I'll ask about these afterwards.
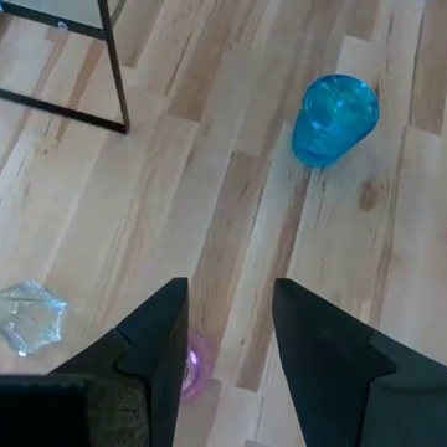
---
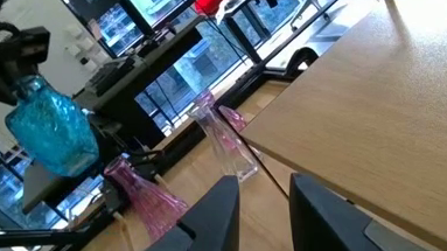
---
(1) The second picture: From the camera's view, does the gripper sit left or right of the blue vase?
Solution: right
